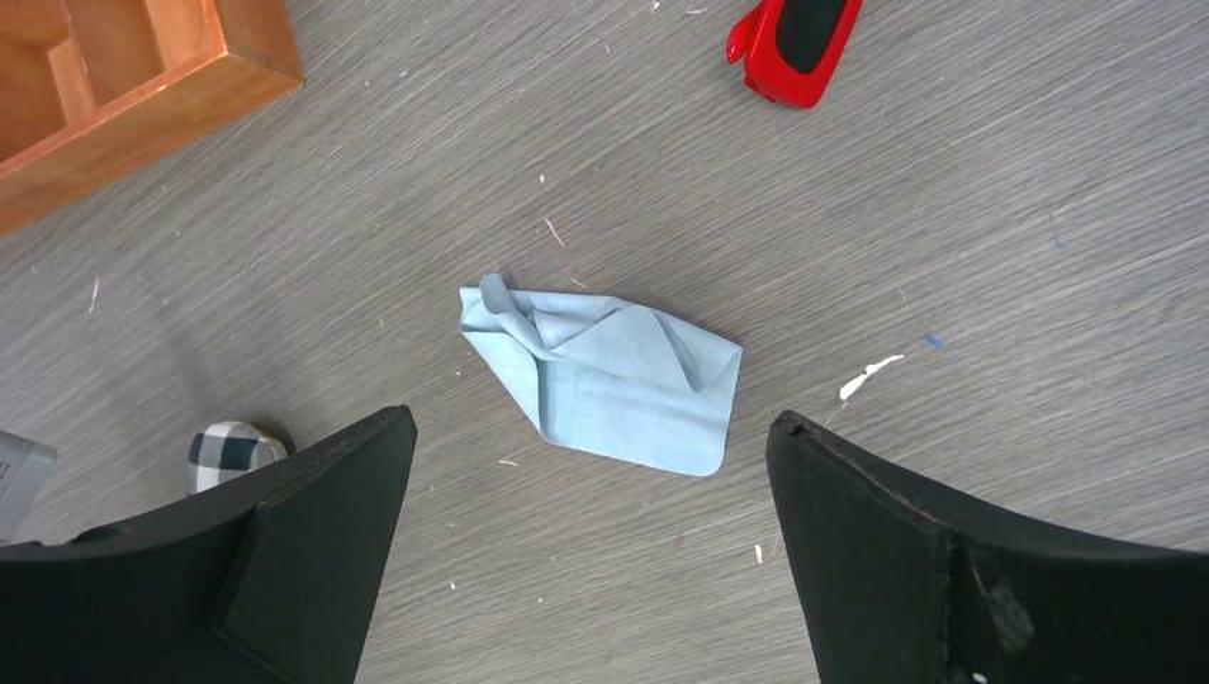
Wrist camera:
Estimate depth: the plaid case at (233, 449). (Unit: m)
0.32 metres
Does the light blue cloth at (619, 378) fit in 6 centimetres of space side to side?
no
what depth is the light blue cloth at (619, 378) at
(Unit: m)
0.28 metres
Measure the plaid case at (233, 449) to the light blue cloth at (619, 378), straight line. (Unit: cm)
21 centimetres
